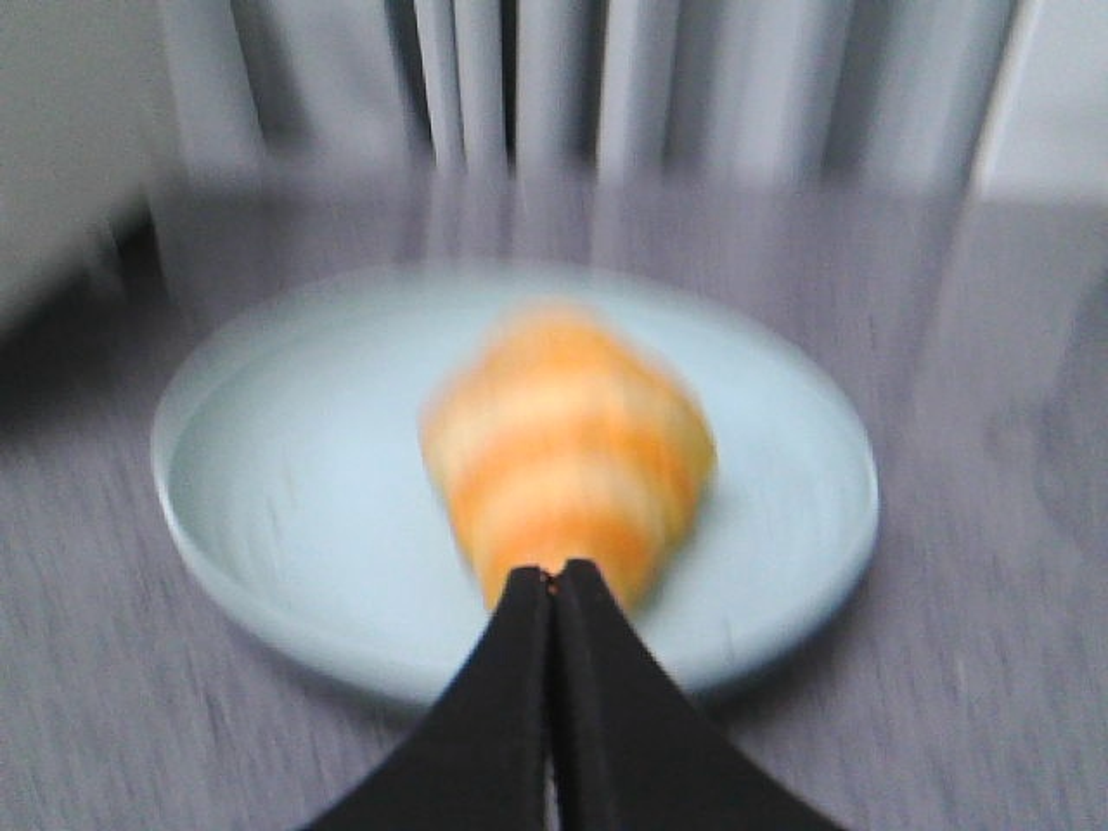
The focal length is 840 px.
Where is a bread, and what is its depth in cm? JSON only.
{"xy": [566, 449], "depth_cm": 21.3}
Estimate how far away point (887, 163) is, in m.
0.630
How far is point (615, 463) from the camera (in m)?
0.214
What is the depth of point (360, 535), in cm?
23.8
